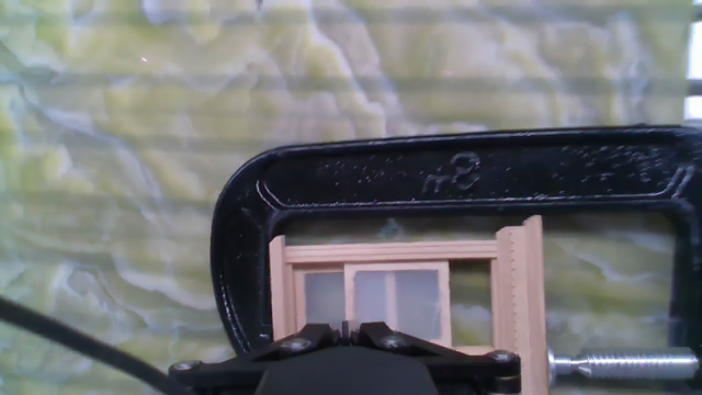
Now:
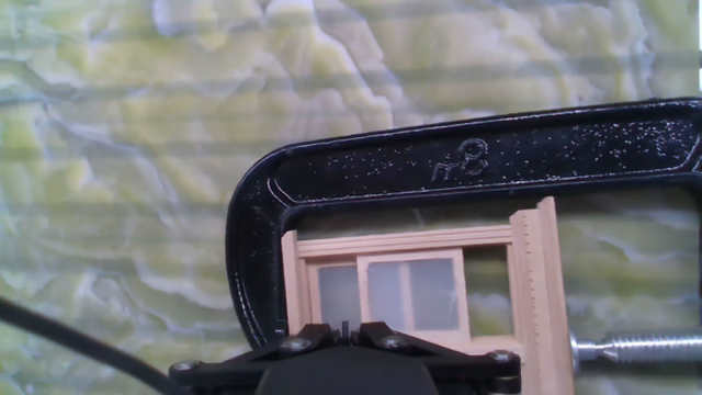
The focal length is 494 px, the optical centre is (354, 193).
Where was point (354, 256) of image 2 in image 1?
[342, 263]
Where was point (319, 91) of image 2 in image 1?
[313, 93]
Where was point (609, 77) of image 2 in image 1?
[600, 99]
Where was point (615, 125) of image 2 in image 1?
[604, 148]
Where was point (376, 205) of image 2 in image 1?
[366, 214]
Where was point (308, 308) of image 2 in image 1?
[294, 314]
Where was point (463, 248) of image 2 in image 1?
[449, 261]
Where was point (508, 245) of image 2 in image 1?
[493, 260]
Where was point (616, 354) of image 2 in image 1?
[590, 370]
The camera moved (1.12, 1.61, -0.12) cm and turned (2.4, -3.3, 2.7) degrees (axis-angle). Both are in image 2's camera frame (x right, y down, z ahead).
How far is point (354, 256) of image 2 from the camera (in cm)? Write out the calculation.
Match in image 1: (342, 263)
Lens distortion: small
With the camera's turn undone = (342, 263) rotated by (-2.4, 3.3, -2.7) degrees = (374, 284)
Disparity in y = 284 - 256 = 28 px
Pixels from centre = 284 - 193 = 91 px
Depth = (focal length * move down - pixels from centre * move ahead) / disparity = (494 * 1.61 - 91 * (-0.12)) / 28 = (795.34 - (-10.92)) / 28 = 806.26 / 28 = 28.8 cm
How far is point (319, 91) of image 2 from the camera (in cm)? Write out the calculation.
Match in image 1: (313, 93)
Lens distortion: small
With the camera's turn undone = (313, 93) rotated by (-2.4, 3.3, -2.7) degrees = (338, 116)
Disparity in y = 116 - 91 = 25 px
Pixels from centre = 116 - 193 = -77 px
Depth = (focal length * move down - pixels from centre * move ahead) / disparity = (494 * 1.61 - (-77) * (-0.12)) / 25 = (795.34 - 9.24) / 25 = 786.1 / 25 = 31.4 cm
